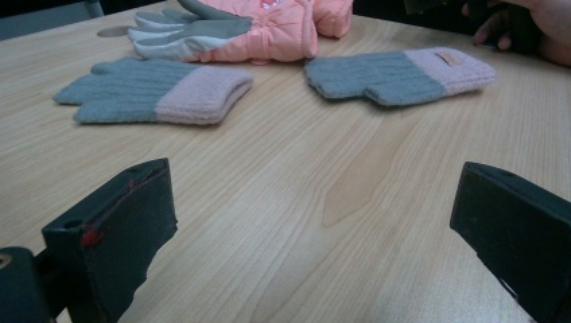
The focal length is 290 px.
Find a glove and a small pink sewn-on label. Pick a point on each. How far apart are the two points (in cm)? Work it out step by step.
Glove: pixel (133, 90), depth: about 24.2 cm
Small pink sewn-on label: pixel (453, 61), depth: about 27.6 cm
Gap across the image: about 28.8 cm
Depth gap = 27.6 - 24.2 = 3.4 cm
Distance = sqrt(gap across the image^2 + depth gap^2) = sqrt(28.8^2 + 3.4^2) = 29.0 cm
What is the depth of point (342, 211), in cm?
16.1
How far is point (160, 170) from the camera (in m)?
0.08
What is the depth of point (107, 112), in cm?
22.3
